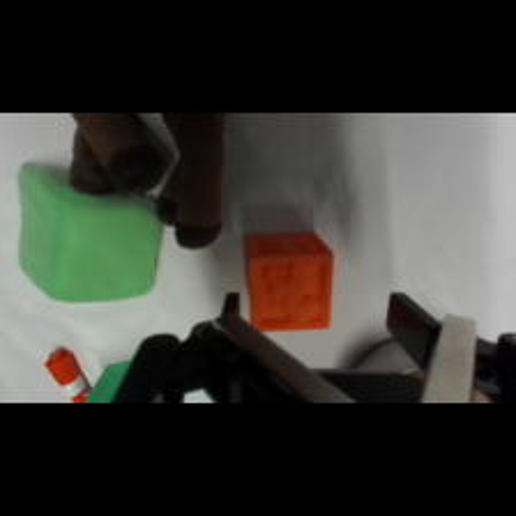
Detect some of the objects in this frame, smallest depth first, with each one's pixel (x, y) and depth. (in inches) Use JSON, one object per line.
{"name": "brown plush toy", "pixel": [114, 155], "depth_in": 5.6}
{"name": "green block", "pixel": [74, 247], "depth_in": 6.7}
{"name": "orange cube block", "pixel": [289, 277], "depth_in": 7.0}
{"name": "orange and white marker", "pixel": [61, 365], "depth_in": 9.3}

